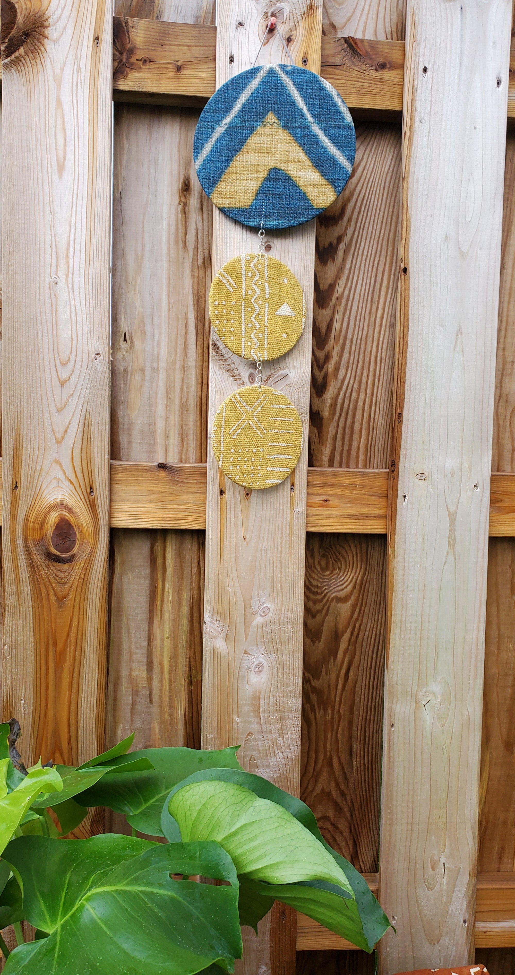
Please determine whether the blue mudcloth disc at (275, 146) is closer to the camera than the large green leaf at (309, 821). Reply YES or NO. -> NO
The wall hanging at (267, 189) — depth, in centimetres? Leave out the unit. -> 96.2
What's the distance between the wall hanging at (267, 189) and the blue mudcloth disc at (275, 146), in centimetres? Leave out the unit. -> 6.2
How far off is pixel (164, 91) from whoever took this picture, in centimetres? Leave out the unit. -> 96.5
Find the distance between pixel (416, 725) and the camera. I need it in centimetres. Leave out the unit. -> 103.2
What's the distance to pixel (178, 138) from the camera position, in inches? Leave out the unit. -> 39.6
